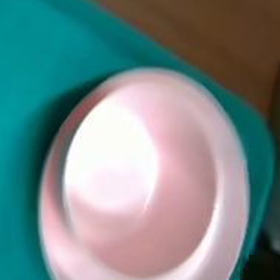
distance the surface at (270, 202) and the surface at (231, 22)
a) 156 millimeters
b) 78 millimeters
-> a)
distance the surface at (31, 107) and the surface at (176, 172)
a) 118 millimeters
b) 247 millimeters
c) 57 millimeters
-> a)
distance the surface at (2, 94) and the surface at (184, 67)
a) 78 millimeters
b) 151 millimeters
-> b)
Depth estimate for the surface at (184, 67), please.
a) 805 millimeters
b) 390 millimeters
-> b)
how far away is the surface at (31, 107) from the camera in this shot
a) 2762 millimeters
b) 655 millimeters
c) 319 millimeters
d) 1345 millimeters
-> c)
Which is nearest the camera out of the surface at (176, 172) and the surface at (2, 94)?
a) the surface at (2, 94)
b) the surface at (176, 172)
-> a)
